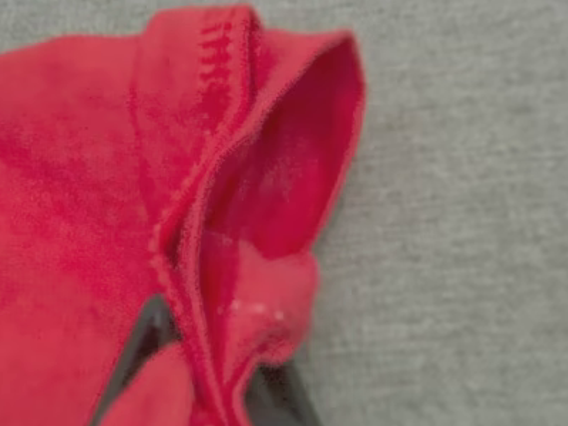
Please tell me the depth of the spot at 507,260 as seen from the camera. 4 inches
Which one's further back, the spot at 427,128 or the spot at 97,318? the spot at 427,128
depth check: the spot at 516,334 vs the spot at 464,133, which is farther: the spot at 464,133
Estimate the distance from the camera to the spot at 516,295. 4 inches
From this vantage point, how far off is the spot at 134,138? 4 inches
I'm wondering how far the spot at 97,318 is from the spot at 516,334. 2 inches
